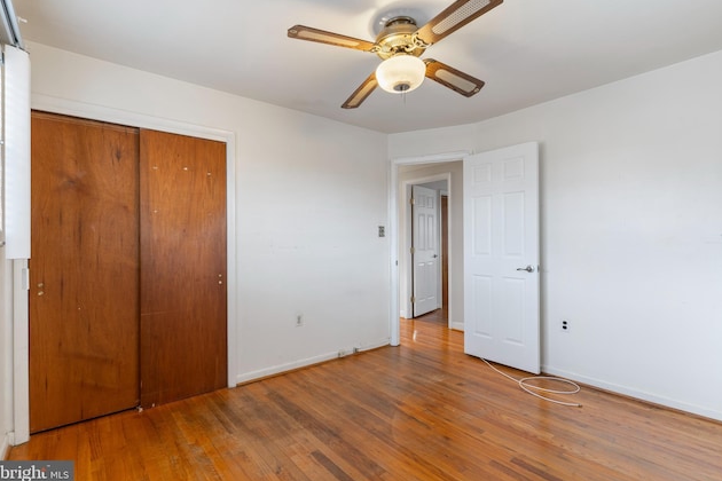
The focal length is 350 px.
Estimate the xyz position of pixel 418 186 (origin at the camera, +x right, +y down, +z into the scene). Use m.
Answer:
(0.91, -0.85, 5.44)

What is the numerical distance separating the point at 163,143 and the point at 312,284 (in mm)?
1720

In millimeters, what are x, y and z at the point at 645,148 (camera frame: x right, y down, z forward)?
(2129, -688, 2589)

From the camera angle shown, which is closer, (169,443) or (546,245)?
(169,443)

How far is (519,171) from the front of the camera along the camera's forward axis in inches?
126

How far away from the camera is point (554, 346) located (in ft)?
10.1

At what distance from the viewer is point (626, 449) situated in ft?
6.49

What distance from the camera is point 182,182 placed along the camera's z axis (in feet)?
8.75

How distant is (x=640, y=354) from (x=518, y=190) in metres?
1.59

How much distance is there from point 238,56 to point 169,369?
2300 mm

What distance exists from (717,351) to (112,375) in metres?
4.12

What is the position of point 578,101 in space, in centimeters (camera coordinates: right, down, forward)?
(183, -117, 293)

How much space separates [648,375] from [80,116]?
173 inches

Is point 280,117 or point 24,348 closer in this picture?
point 24,348

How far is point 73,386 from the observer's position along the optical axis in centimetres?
227

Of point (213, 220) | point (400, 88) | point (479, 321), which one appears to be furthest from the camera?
point (479, 321)

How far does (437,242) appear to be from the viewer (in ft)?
19.0

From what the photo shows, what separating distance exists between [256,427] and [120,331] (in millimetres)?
1189

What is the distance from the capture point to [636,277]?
2.63 metres

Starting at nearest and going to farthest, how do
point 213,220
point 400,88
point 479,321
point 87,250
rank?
point 400,88 → point 87,250 → point 213,220 → point 479,321

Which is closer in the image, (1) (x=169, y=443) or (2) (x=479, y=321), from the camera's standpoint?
(1) (x=169, y=443)

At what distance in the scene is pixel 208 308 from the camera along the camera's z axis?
2783 mm

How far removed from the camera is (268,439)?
6.90 feet
